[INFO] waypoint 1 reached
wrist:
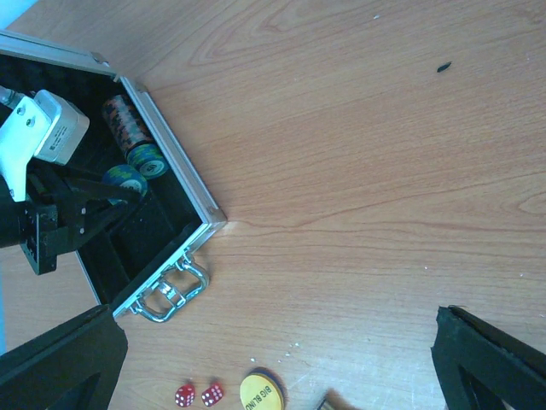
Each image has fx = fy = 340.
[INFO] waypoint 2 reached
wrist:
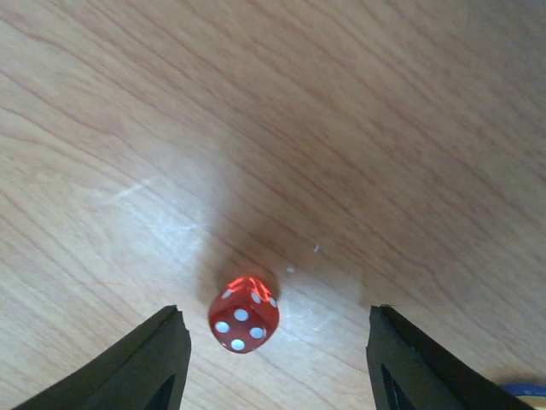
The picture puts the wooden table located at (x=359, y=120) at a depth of 9.0 centimetres.
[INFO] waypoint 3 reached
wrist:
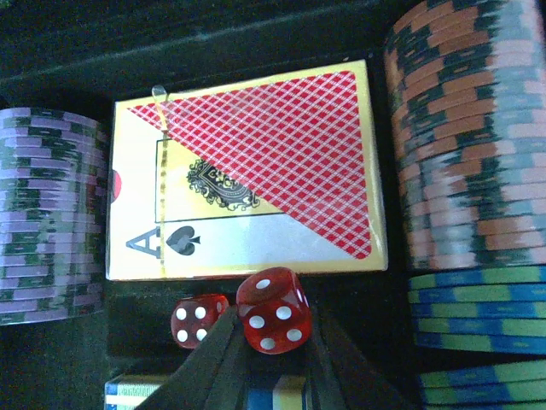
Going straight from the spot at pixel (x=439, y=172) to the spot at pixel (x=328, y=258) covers 3.7 centimetres.
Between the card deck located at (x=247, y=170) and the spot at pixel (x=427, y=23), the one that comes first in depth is the spot at pixel (x=427, y=23).
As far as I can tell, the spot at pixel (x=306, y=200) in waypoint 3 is 10.0 centimetres from the camera.
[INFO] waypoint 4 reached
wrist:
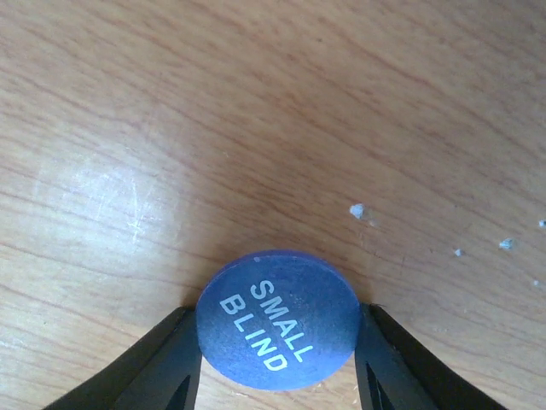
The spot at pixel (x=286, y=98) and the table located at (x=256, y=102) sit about 0.7 centimetres from each other.
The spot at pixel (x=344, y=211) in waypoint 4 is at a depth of 8.5 centimetres.
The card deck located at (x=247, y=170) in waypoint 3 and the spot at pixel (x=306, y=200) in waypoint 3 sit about 2.1 centimetres from each other.
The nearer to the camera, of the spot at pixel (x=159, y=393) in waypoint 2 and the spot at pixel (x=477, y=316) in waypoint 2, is the spot at pixel (x=159, y=393) in waypoint 2.
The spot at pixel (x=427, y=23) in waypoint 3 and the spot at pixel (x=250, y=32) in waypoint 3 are 5.0 centimetres apart.
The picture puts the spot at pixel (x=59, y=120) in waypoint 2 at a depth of 9.7 centimetres.
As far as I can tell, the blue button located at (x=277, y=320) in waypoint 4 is 8.7 centimetres from the camera.
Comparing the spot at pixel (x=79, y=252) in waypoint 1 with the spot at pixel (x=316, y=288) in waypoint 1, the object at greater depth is the spot at pixel (x=79, y=252) in waypoint 1.
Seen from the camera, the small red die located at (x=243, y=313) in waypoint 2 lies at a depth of 9.1 centimetres.
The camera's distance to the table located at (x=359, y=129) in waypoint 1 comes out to 27.3 centimetres.
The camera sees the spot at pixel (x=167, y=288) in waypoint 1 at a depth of 35.9 centimetres.
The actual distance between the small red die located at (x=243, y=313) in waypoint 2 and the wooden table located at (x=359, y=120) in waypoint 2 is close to 6.1 centimetres.
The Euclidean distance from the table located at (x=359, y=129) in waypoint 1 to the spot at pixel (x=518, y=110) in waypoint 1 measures 10.6 centimetres.
